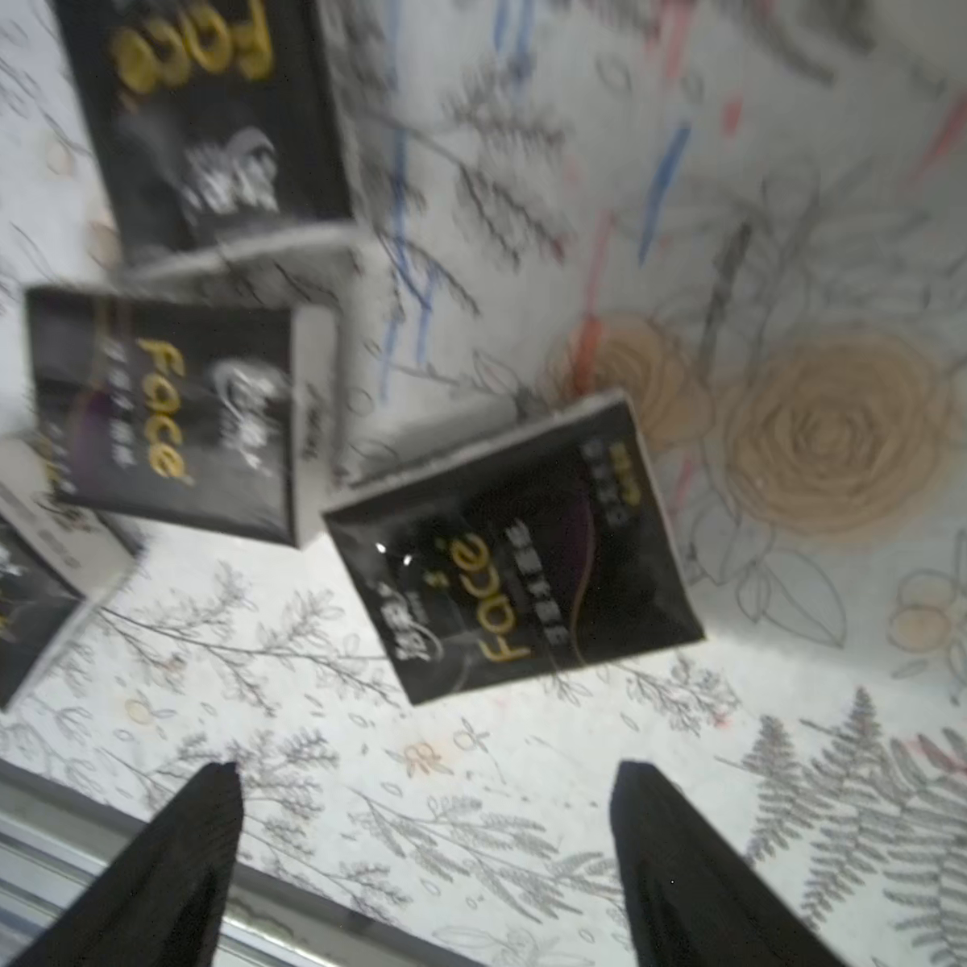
Operator: Give me the width of the black packet at pixel (514, 545), please.
Robot: I'd say 6.1 cm.
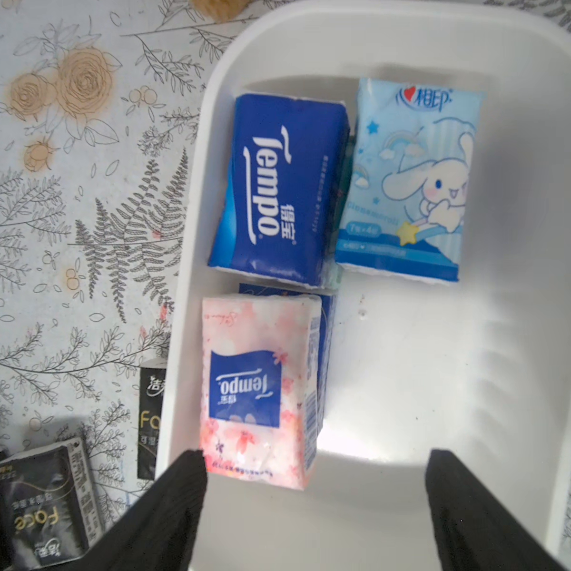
Operator: Give me the width of the dark blue packet at pixel (279, 183), please.
Robot: I'd say 4.6 cm.
